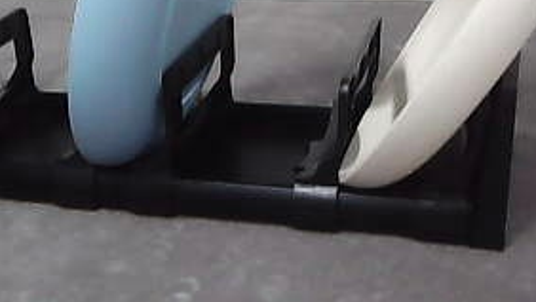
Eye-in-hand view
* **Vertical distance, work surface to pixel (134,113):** 0.06 meters
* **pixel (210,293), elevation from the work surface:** 0.00 meters
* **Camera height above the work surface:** 0.22 meters
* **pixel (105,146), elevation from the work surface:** 0.04 meters
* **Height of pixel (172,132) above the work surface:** 0.04 meters
